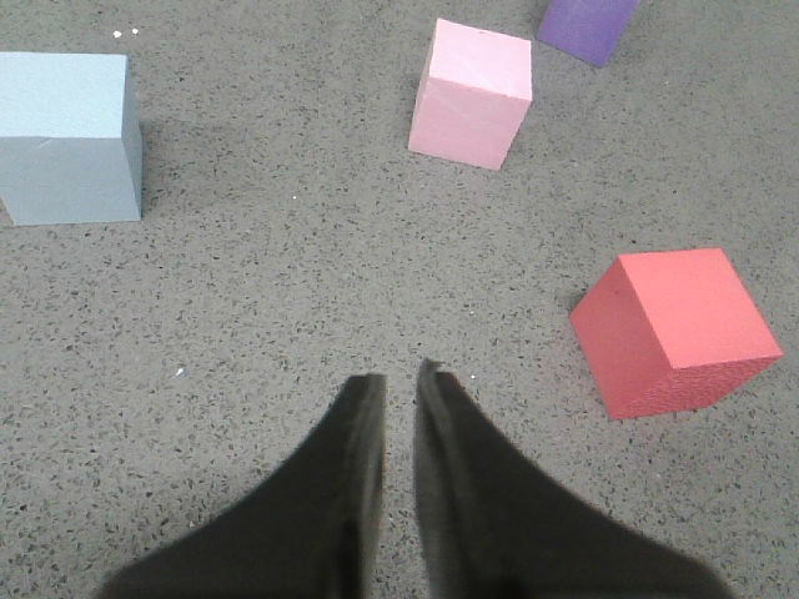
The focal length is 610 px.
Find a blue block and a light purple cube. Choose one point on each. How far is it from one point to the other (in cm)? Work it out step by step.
Blue block: pixel (70, 136), depth ≈ 27.5 cm
Light purple cube: pixel (583, 28), depth ≈ 47.7 cm
Offset across the image ≈ 31.6 cm
Depth offset = 47.7 − 27.5 = 20.2 cm
Total distance = √(offset across the image² + depth offset²) = √(31.6² + 20.2²) = 37.5 cm
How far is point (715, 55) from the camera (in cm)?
53.7
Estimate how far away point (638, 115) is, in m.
0.467
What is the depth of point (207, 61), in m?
0.411
